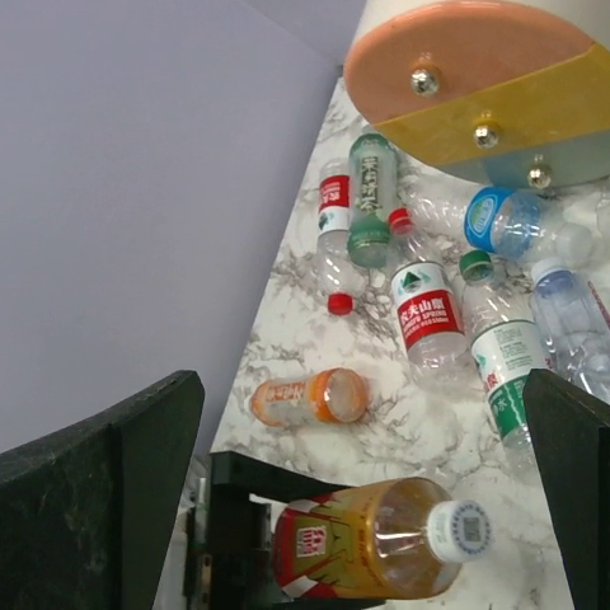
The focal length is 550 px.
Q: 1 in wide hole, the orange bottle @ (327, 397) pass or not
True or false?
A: false
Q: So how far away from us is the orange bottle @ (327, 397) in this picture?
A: ~623 mm
